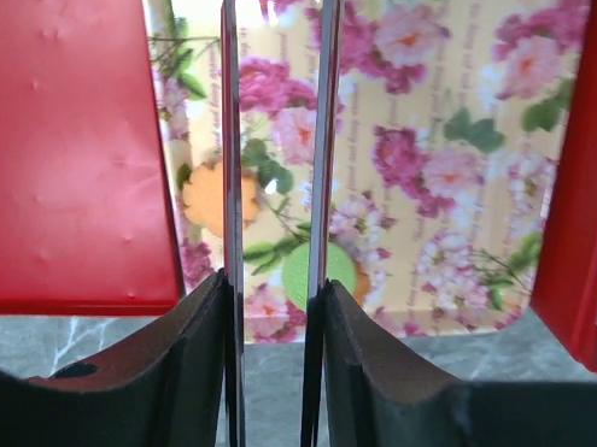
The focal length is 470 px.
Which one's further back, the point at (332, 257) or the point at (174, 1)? the point at (332, 257)
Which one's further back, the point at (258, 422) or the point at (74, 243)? the point at (258, 422)
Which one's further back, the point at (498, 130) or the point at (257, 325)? the point at (257, 325)
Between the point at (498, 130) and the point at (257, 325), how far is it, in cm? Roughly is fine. ~19 centimeters
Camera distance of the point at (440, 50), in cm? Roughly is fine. ~25 centimeters
